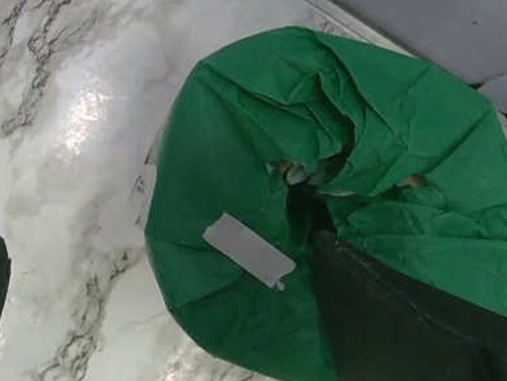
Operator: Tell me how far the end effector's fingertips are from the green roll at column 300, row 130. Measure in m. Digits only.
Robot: 0.051
